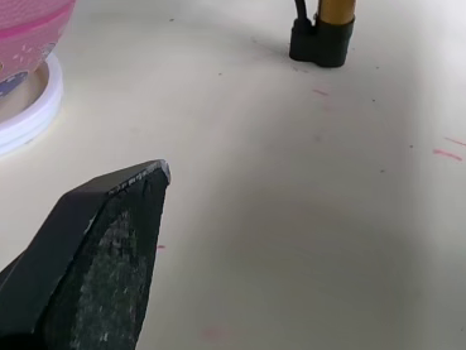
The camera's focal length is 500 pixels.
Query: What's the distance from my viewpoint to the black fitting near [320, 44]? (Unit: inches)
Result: 14.5 in or so.
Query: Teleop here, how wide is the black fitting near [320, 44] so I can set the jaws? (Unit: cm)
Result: I'd estimate 4.1 cm.
